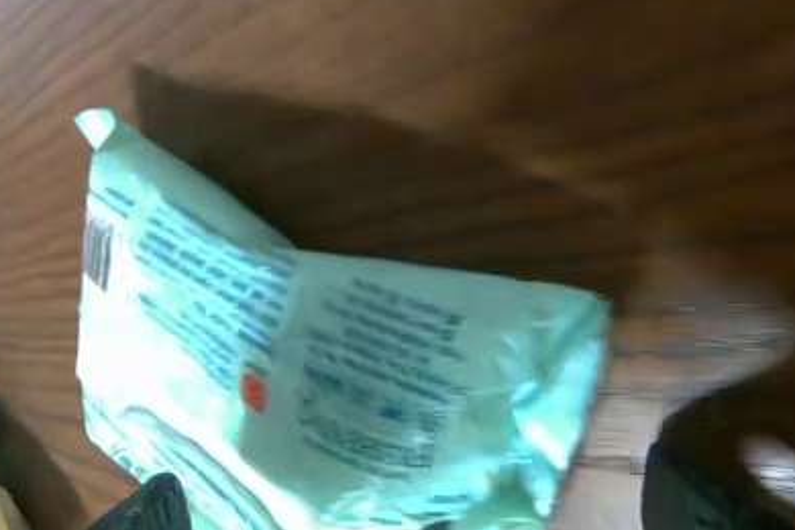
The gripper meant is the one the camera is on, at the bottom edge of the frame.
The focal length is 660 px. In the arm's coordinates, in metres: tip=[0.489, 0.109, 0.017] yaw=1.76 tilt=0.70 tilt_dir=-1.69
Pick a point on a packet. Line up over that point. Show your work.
Packet: pixel (341, 390)
Going straight down, the gripper lands at: (422, 497)
Gap right in the picture ≈ -0.016 m
Gap up in the picture ≈ 0.013 m
Picture right, in the arm's axes = (cos(yaw), sin(yaw)) = (cos(1.76), sin(1.76)) = (-0.188, 0.982)
Picture up, in the arm's axes = (-sin(yaw), cos(yaw)) = (-0.982, -0.188)
Move = gap right · picture right + gap up · picture up = -0.016 · (-0.188, 0.982) + 0.013 · (-0.982, -0.188) = (-0.010, -0.018) m
New position = tip + move = (0.489, 0.109) + (-0.010, -0.018) = (0.479, 0.091) m
Distance to move = √((-0.010)² + (-0.018)²) = 0.021 m
Lined up before moving (within 0.02 m)? 0.021 ≥ 0.02, so no
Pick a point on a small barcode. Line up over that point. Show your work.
Small barcode: pixel (100, 251)
Going straight down, the gripper lands at: (422, 497)
Gap right in the picture ≈ -0.083 m
Gap up in the picture ≈ 0.027 m
Picture right, in the arm's axes = (cos(yaw), sin(yaw)) = (cos(1.76), sin(1.76)) = (-0.188, 0.982)
Picture up, in the arm's axes = (-sin(yaw), cos(yaw)) = (-0.982, -0.188)
Move = gap right · picture right + gap up · picture up = -0.083 · (-0.188, 0.982) + 0.027 · (-0.982, -0.188) = (-0.011, -0.087) m
New position = tip + move = (0.489, 0.109) + (-0.011, -0.087) = (0.478, 0.022) m
Distance to move = √((-0.011)² + (-0.087)²) = 0.088 m
Lined up before moving (within 0.02 m)? 0.088 ≥ 0.02, so no
